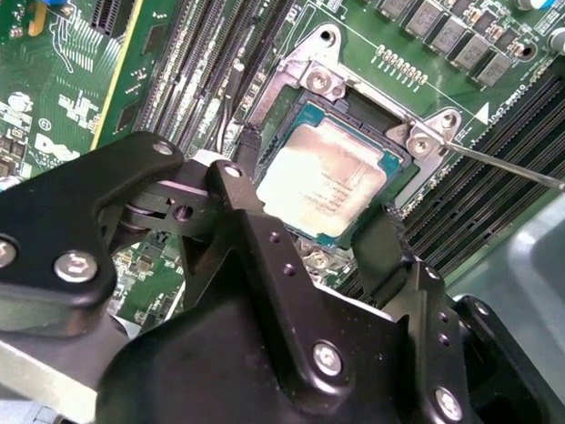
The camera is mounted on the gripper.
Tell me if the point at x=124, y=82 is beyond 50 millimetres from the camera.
yes
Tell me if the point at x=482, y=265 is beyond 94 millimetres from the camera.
yes
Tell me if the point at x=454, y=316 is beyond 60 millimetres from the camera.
yes
